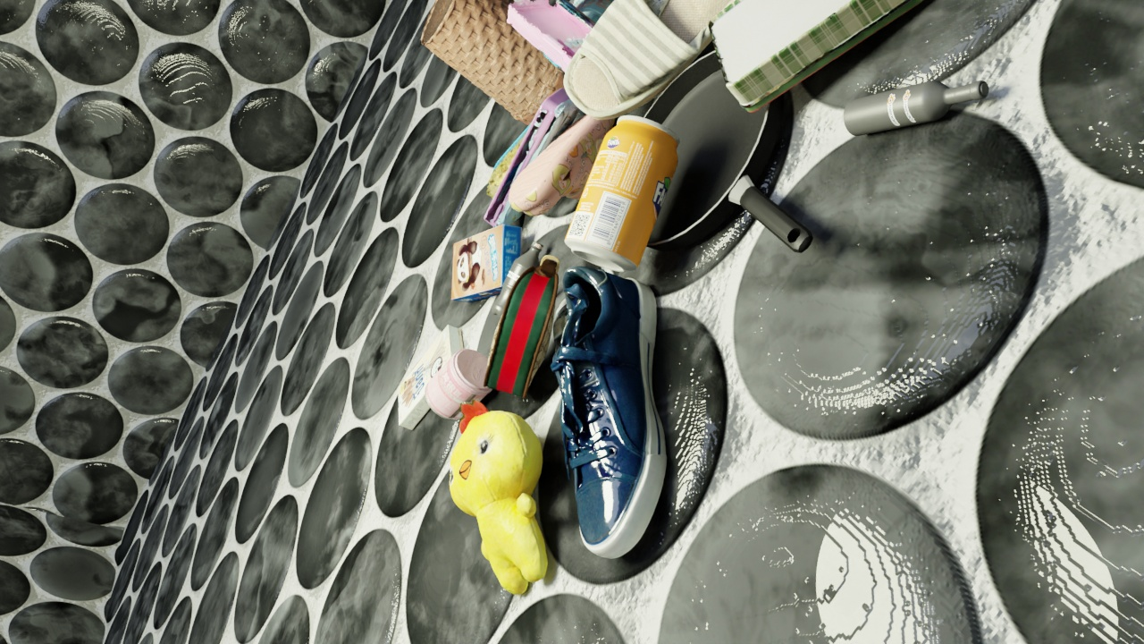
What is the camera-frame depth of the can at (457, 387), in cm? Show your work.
Opposite edges: (426, 402), (488, 360)
Real span across the view ≈ 9.6 cm
Span in the image = √((488 − 426)² + (402 − 360)²) = 75 px
Focal length ≈ 820 px
Depth = focal length × real span ÷ span in the image = 820 × 9.6 ÷ 75 = 105.0 cm
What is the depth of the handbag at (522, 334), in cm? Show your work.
Opposite edges: (547, 254), (506, 393)
Real span across the view ≈ 16.9 cm
Span in the image = √((547 − 506)² + (393 − 254)²) = 145 px
Depth = focal length × real span ÷ span in the image = 820 × 16.9 ÷ 145 = 95.6 cm
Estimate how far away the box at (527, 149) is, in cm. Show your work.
Opposite edges: (564, 91), (491, 225)
Real span across the view ≈ 20.6 cm
Span in the image = √((564 − 491)² + (225 − 91)²) = 153 px
Depth = focal length × real span ÷ span in the image = 820 × 20.6 ÷ 153 = 110.4 cm
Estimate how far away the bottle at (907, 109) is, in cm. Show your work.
Opposite edges: (843, 121), (989, 88)
Real span across the view ≈ 11.5 cm
Span in the image = √((989 − 843)² + (121 − 88)²) = 150 px
Depth = focal length × real span ÷ span in the image = 820 × 11.5 ÷ 150 = 62.9 cm
